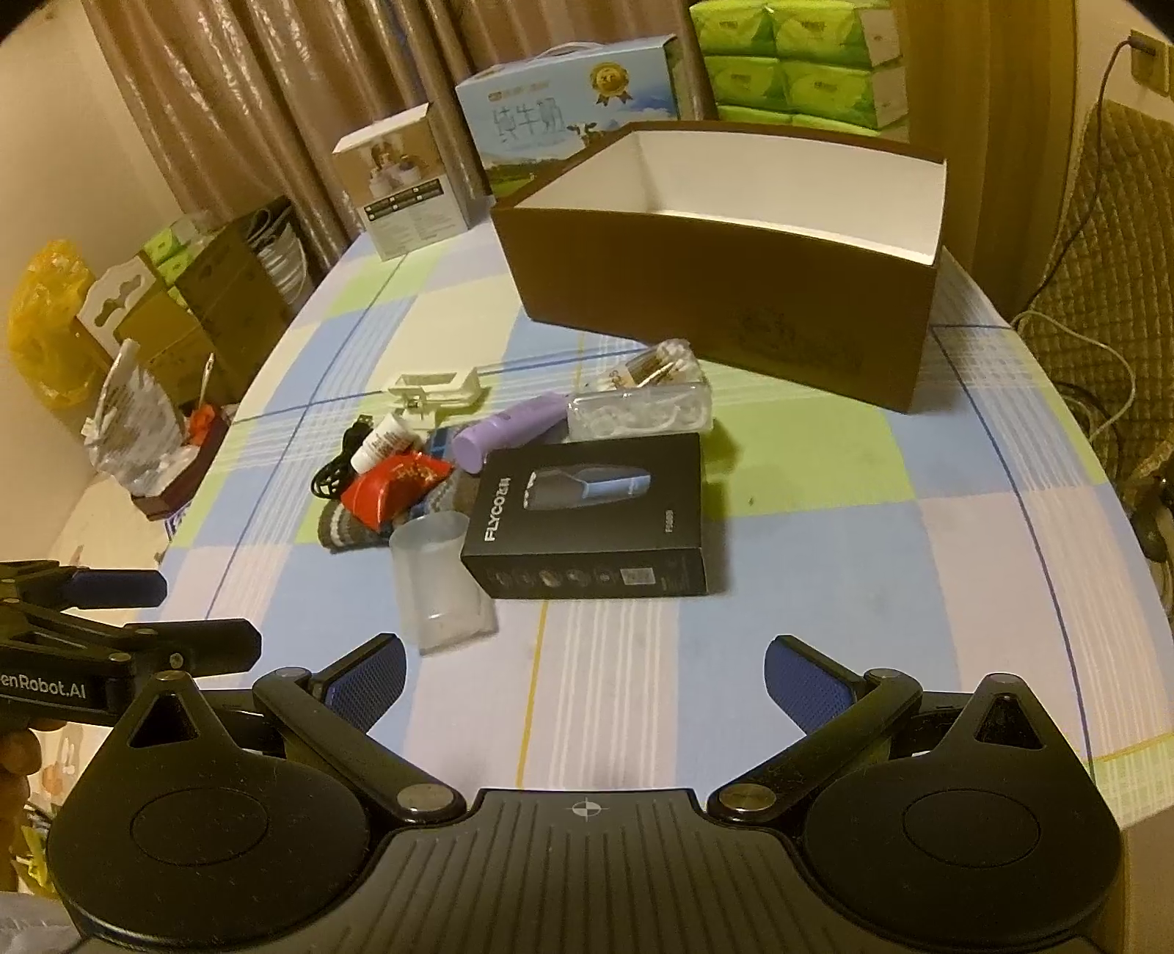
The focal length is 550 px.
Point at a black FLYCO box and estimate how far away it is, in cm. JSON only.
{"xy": [593, 518], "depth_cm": 27.9}
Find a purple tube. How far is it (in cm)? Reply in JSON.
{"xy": [515, 425], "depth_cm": 35.2}
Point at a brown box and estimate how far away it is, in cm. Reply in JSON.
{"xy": [784, 249], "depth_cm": 28.8}
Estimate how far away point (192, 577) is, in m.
0.397
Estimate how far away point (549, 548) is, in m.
0.274
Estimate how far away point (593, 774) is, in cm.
24.1
